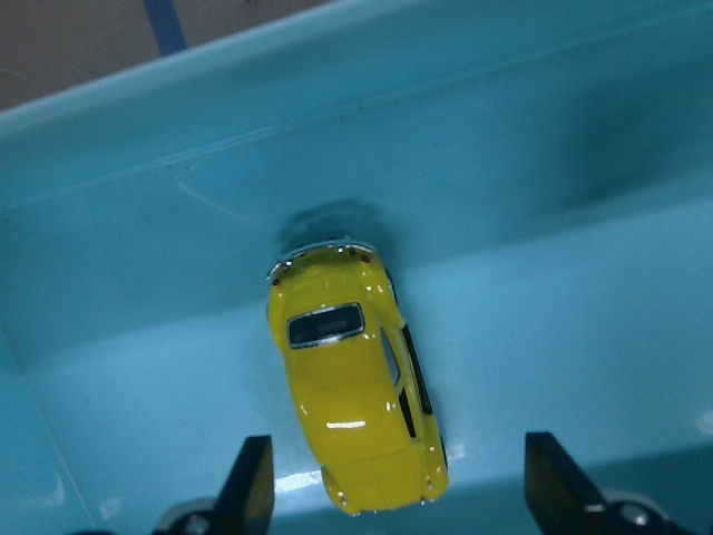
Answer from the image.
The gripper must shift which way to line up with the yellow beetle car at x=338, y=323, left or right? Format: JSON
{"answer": "left"}
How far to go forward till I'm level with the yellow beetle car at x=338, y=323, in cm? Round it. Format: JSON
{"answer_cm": 1}
